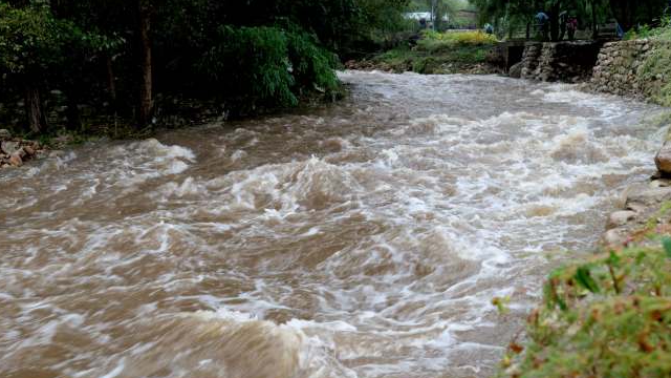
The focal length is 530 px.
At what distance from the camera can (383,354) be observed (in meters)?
2.85

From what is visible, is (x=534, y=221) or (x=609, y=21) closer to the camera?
(x=534, y=221)

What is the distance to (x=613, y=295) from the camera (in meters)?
1.49

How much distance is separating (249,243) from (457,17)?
53.6 metres

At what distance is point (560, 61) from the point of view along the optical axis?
17.4 meters

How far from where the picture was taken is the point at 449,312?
325 cm

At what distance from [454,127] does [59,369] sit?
7.96 m

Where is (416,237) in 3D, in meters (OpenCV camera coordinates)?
(0.67, 0.40, 4.44)

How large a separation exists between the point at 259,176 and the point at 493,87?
11.4m

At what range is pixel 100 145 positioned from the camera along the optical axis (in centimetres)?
948

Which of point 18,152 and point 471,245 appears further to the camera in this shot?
point 18,152

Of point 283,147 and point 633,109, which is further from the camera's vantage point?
point 633,109

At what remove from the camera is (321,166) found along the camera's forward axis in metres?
6.79

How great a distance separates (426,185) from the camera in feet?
20.2

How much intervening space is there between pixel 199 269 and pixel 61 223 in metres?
2.18

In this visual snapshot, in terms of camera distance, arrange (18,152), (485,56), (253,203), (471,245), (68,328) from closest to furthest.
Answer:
(68,328)
(471,245)
(253,203)
(18,152)
(485,56)

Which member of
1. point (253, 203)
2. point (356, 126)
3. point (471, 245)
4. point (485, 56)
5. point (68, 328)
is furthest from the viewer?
point (485, 56)

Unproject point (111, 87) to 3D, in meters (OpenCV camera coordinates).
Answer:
(-4.91, -2.22, 11.70)

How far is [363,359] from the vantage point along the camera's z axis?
2817 mm

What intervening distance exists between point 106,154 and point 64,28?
2287mm

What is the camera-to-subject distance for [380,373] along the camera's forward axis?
268cm

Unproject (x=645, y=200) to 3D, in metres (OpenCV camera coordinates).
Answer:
(2.20, 0.08, 3.82)

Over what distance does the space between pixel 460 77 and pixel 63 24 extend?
14.8m
